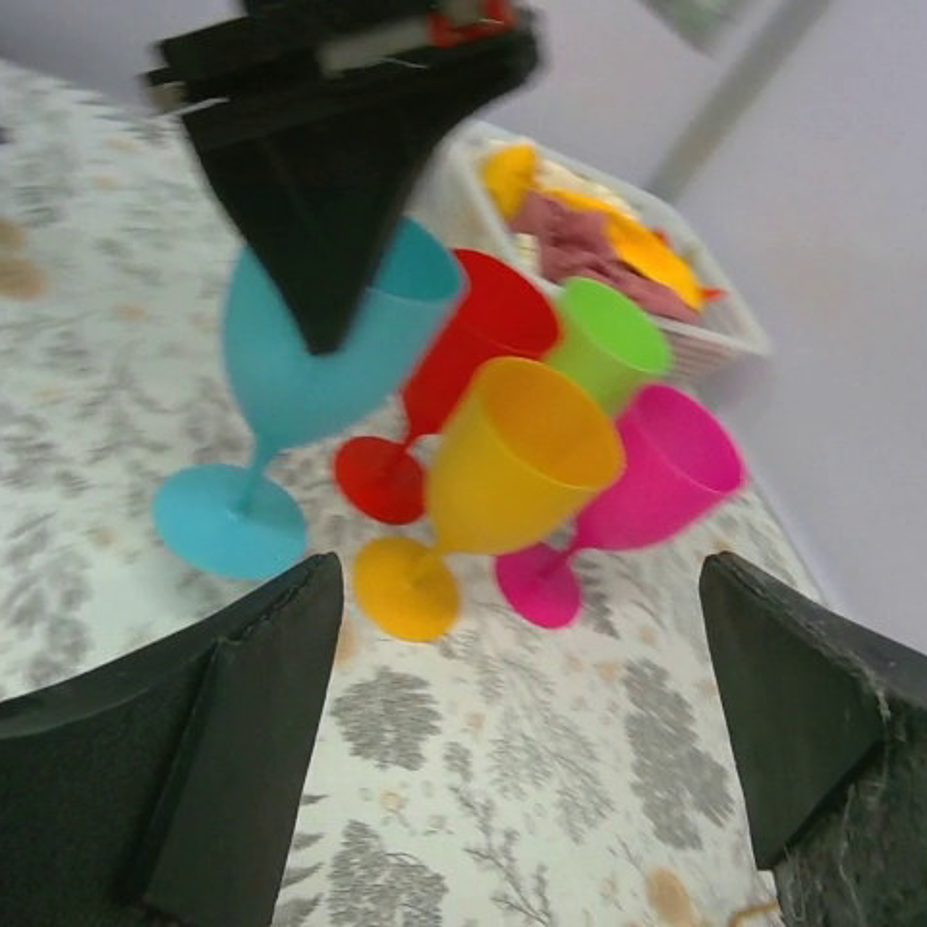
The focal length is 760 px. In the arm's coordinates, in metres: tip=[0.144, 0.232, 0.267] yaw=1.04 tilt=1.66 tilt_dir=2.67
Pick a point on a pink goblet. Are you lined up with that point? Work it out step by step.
Pink goblet: pixel (705, 458)
Where the gripper would land if lowered straight down: (196, 915)
Offset right in the image ≈ 0.200 m
Offset up in the image ≈ 0.253 m
Image right, in the arm's axes = (cos(yaw), sin(yaw)) = (cos(1.04), sin(1.04)) = (0.506, 0.862)
Image up, in the arm's axes = (-sin(yaw), cos(yaw)) = (-0.862, 0.506)
Move = offset right × image right + offset up × image up = 0.200 × (0.506, 0.862) + 0.253 × (-0.862, 0.506) = (-0.117, 0.300) m
New position = tip + move = (0.144, 0.232) + (-0.117, 0.300) = (0.027, 0.532) m
Length of the move = √((-0.117)² + 0.300²) = 0.322 m
Lined up (within 0.02 m)? 0.322 ≥ 0.02, so no
